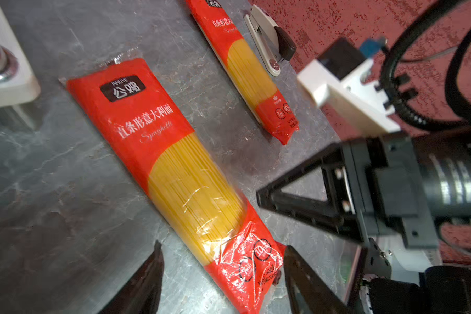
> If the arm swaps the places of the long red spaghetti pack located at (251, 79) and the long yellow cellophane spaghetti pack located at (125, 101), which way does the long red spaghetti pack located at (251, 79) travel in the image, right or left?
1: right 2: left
2
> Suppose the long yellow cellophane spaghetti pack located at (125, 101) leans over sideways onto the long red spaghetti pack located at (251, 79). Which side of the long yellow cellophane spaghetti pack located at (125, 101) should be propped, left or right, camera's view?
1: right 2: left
1
